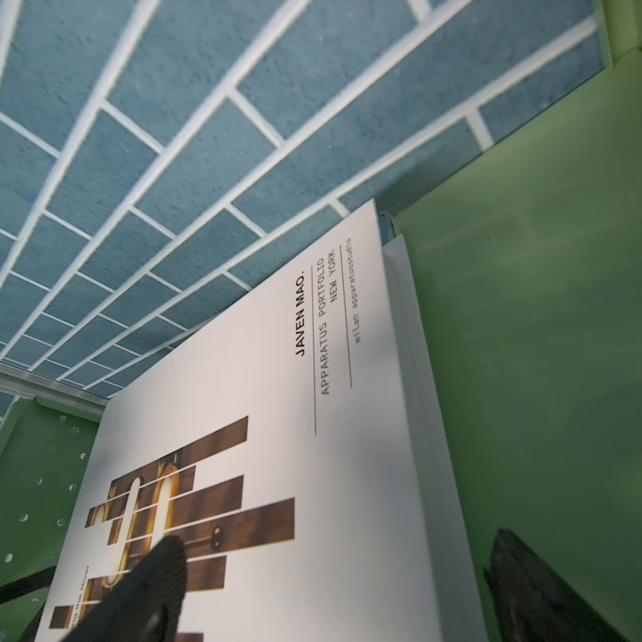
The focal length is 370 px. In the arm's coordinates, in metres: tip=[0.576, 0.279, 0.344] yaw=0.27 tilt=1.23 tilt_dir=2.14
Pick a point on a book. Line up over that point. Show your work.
Book: pixel (281, 451)
Spot straight below the gripper: (366, 556)
Offset right in the picture: about -0.041 m
Offset up in the picture: about 0.039 m
Picture right, in the arm's axes = (cos(yaw), sin(yaw)) = (cos(0.27), sin(0.27)) = (0.964, 0.267)
Picture up, in the arm's axes = (-sin(yaw), cos(yaw)) = (-0.267, 0.964)
Move = offset right * picture right + offset up * picture up = -0.041 * (0.964, 0.267) + 0.039 * (-0.267, 0.964) = (-0.050, 0.027) m
Goal = tip + move = (0.576, 0.279) + (-0.050, 0.027) = (0.526, 0.306) m
Length of the move = sqrt((-0.050)^2 + 0.027^2) = 0.057 m
Already lined up (within 0.02 m)? 0.057 >= 0.02, so no
